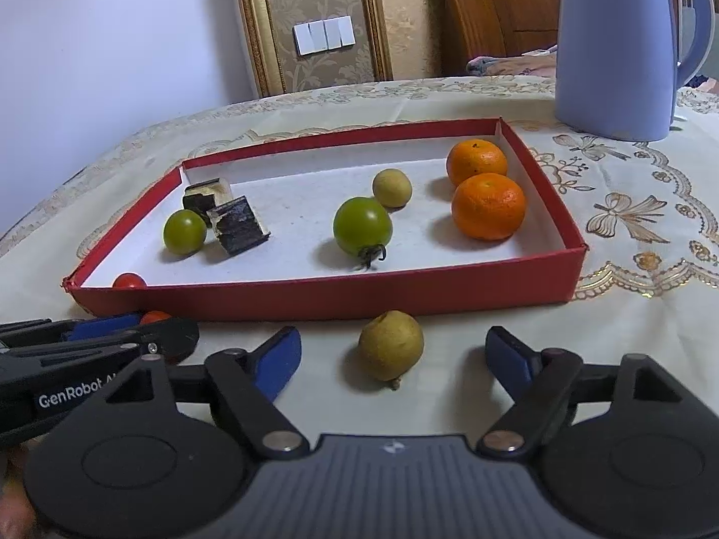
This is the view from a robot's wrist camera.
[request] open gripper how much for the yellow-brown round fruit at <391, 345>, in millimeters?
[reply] I'd put it at 26 millimeters.
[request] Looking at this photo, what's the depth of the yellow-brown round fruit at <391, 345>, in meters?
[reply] The depth is 0.144 meters.
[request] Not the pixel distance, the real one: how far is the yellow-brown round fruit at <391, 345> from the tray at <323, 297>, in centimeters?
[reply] Best guess: 4.4 centimeters.
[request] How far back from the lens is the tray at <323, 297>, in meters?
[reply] Maybe 0.171 meters.
